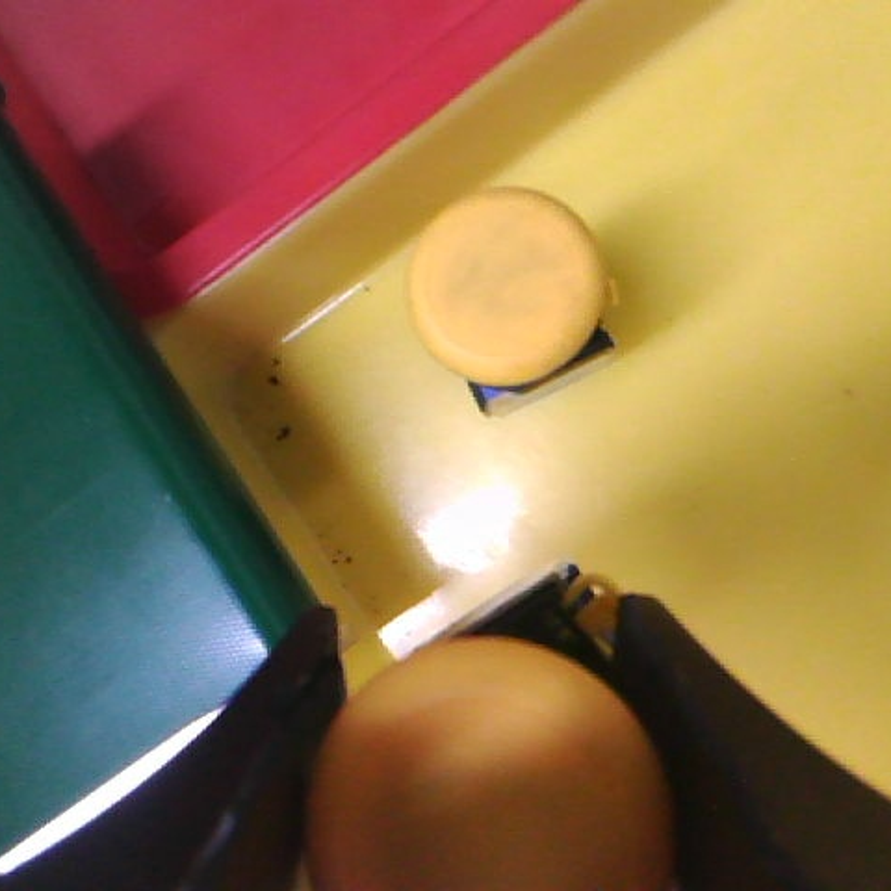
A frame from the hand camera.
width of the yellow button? about 3.6 cm
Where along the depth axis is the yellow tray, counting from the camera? about 22.3 cm
